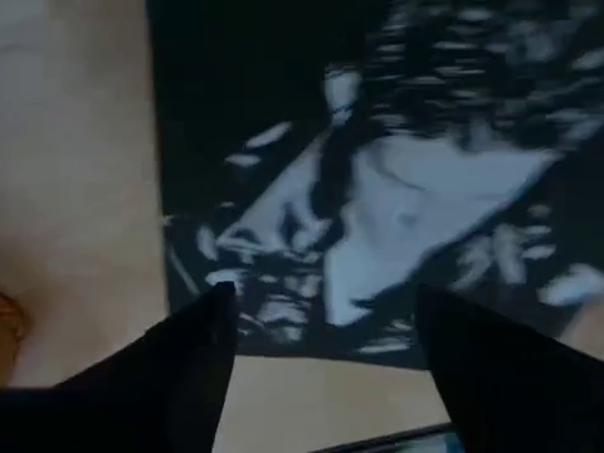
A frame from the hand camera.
(1) What's the depth to the point at 534,89? No need to be exact. Tell me briefly.
Solution: Roughly 134 millimeters from the viewpoint.
(2) Tell me the distance from the camera to the point at 522,98. No need to be exact. Tell me briefly.
Solution: About 136 millimeters from the camera.
(3) Does the point at 473,152 appear closer to the camera than the point at 442,345 in this picture? (Y/N)
Solution: N
